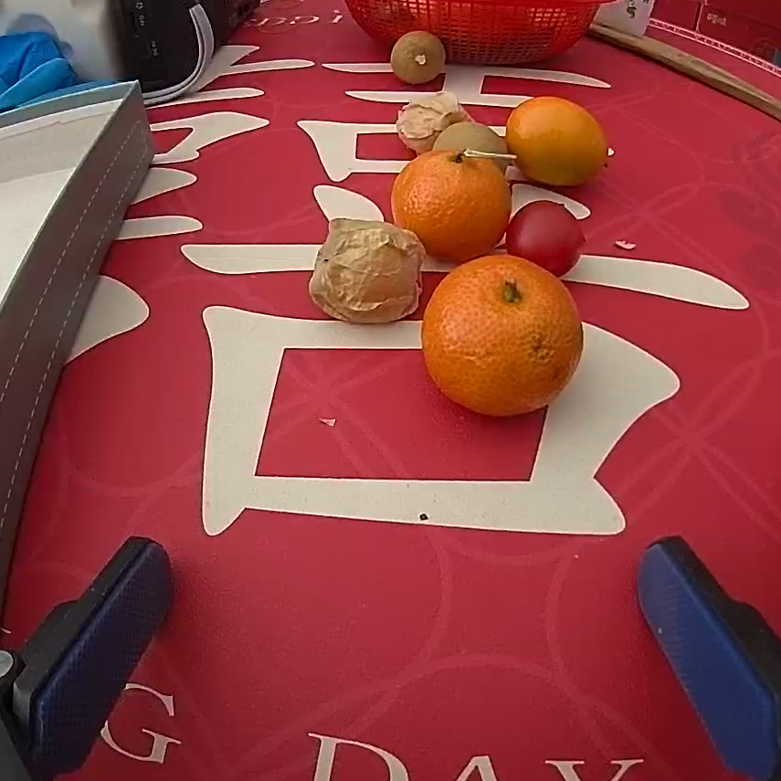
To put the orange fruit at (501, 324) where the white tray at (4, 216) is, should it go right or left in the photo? Left.
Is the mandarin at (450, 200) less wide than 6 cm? Yep.
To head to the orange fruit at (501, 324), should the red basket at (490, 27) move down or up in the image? Down.
